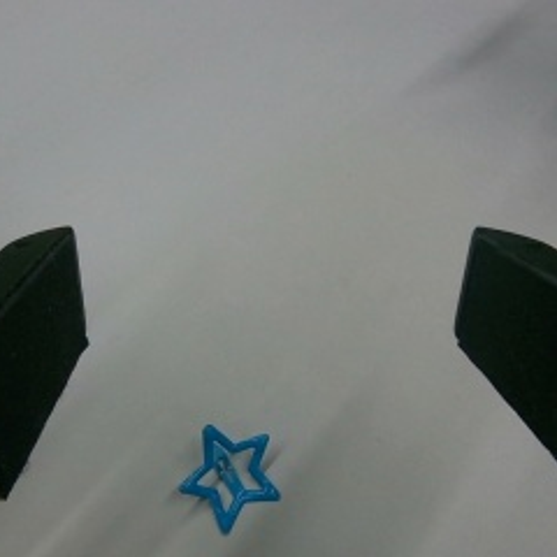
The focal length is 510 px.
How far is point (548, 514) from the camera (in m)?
0.152
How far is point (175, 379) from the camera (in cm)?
18.4
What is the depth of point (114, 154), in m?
0.264
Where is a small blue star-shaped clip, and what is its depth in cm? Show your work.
Position in the image: (221, 446)
Endpoints: (206, 498), (268, 436)
Size in the image = sqrt((268 - 206)^2 + (498 - 436)^2) = 88 px
Physical size ≈ 2.8 cm
Distance = focal length * physical size / size in the image = 510 * 2.8 / 88 = 16.2 cm
